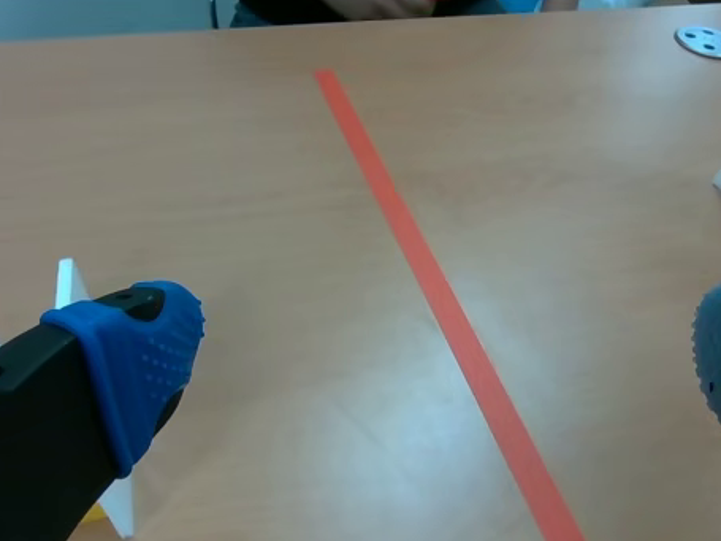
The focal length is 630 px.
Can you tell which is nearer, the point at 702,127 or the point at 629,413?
the point at 629,413

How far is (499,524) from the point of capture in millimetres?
311

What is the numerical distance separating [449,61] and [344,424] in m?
0.431

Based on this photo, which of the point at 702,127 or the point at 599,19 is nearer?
the point at 702,127

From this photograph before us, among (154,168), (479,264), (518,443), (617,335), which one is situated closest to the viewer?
(518,443)

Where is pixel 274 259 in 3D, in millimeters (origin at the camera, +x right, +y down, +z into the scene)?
(-57, -7, 428)

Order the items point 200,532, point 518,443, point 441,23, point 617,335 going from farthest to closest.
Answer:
point 441,23 > point 617,335 > point 518,443 > point 200,532

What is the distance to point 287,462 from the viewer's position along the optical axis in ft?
1.075

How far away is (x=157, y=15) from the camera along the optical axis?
108.8cm

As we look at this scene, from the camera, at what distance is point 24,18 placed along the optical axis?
95.6cm

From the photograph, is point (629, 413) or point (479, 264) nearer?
point (629, 413)

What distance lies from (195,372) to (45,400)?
0.290 m

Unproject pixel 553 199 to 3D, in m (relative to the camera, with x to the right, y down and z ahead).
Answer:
(0.157, -0.058, 0.497)

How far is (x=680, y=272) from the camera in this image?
44.8cm

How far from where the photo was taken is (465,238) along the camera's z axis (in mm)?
456

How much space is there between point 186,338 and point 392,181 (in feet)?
1.308

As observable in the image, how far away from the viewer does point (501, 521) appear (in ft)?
1.024

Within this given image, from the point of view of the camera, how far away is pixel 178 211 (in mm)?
453

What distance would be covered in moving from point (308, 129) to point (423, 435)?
297 mm

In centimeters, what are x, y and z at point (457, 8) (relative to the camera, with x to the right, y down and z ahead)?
(14.8, -39.9, 94.6)

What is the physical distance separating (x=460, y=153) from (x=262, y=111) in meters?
0.175

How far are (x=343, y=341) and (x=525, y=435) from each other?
12.1 centimetres

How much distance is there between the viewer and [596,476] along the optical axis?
13.06 inches
